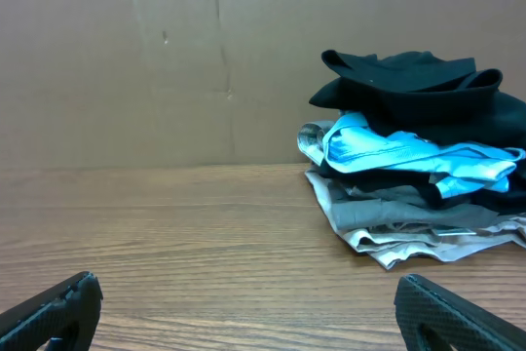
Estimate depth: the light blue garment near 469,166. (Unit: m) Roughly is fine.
Roughly 0.32 m.
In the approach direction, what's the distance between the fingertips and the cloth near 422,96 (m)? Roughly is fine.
Roughly 0.23 m.
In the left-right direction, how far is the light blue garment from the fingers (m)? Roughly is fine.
Right: 0.22 m.
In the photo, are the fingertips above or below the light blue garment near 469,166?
Below.
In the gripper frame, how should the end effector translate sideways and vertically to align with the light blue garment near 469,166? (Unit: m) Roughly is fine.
Right: 0.22 m, down: 0.05 m.
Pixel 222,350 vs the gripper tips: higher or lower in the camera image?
Lower.
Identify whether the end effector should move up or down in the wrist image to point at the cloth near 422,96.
Up.
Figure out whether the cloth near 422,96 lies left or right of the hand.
Right.
